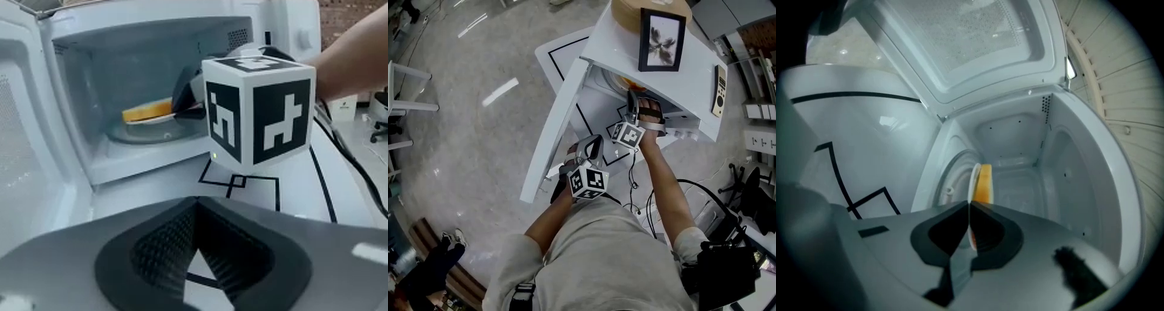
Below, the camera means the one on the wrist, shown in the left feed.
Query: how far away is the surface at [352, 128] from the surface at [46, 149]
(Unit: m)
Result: I get 2.952 meters.
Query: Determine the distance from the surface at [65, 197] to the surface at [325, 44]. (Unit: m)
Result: ~3.013 meters
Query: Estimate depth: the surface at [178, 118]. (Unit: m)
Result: The depth is 0.258 meters.
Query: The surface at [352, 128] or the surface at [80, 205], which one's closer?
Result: Going with the surface at [80, 205].
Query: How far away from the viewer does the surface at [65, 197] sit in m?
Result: Roughly 0.174 meters.
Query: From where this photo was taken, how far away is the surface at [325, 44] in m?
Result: I'd estimate 1.800 meters.
